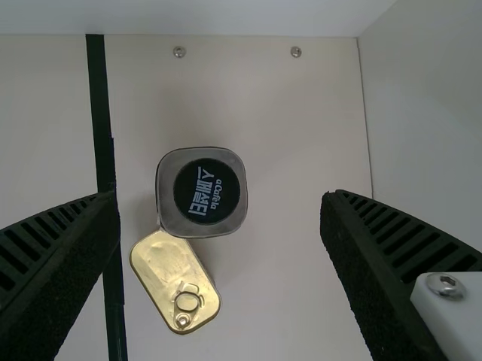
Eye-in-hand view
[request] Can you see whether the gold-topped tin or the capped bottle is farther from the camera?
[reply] the gold-topped tin
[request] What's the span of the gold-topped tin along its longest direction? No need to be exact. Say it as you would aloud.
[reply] four inches
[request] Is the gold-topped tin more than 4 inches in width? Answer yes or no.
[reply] no
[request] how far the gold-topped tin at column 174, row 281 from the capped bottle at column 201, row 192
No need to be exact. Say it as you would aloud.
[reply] six inches
